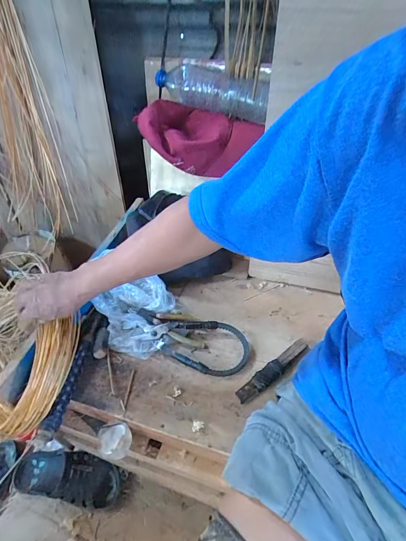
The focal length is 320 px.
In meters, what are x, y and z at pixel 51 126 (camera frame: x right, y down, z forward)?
(-0.379, -0.361, 0.791)

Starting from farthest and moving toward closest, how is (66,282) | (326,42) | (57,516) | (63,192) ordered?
1. (63,192)
2. (57,516)
3. (326,42)
4. (66,282)

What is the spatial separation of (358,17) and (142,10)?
0.46m

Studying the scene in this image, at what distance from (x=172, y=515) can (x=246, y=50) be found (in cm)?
99.5

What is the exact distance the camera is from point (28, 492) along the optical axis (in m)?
0.70

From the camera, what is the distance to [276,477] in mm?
340

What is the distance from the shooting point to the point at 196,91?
2.217 feet

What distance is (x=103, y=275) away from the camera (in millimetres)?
427

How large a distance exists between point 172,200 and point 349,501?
582mm

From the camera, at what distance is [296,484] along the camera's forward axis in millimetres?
333

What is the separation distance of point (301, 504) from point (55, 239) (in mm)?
873

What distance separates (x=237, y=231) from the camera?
13.88 inches

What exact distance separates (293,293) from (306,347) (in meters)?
0.15

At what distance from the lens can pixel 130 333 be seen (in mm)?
608

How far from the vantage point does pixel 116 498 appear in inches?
26.79

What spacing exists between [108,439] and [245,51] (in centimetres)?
80.9

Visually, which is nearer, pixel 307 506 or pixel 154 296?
pixel 307 506

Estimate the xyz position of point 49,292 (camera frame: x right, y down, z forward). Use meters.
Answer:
(-0.223, 0.031, 0.459)

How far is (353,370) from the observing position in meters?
0.35

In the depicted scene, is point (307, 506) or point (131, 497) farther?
point (131, 497)

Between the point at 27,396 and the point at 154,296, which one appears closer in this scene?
the point at 27,396

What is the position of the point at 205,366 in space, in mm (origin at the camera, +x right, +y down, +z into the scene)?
(5, 171, 565)

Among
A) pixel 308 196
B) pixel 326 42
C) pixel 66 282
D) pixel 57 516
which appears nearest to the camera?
pixel 308 196
